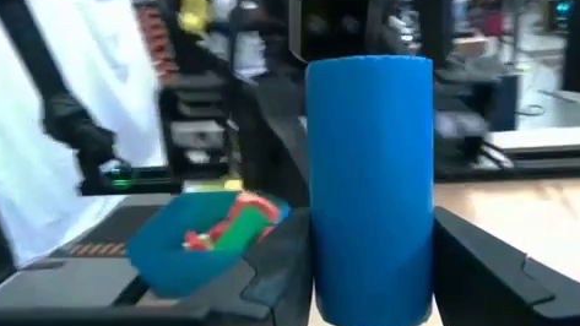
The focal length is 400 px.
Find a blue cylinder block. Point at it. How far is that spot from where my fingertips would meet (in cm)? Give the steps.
Where the fingertips would meet: pixel (362, 231), depth ≈ 10.9 cm
Blue cylinder block: pixel (370, 189), depth ≈ 8.1 cm
Forward = object depth - fingertip depth = 8.1 - 10.9 = -2.8 cm
Right of the fingertips ≈ -0.1 cm
Down from the fingertips ≈ -1.3 cm
Total distance = sqrt(forward^2 + right^2 + down^2) = sqrt((-2.8)^2 + (-0.1)^2 + (-1.3)^2) = 3.1 cm
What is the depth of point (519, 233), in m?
0.455
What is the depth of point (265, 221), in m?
0.421
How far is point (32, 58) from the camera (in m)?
0.647
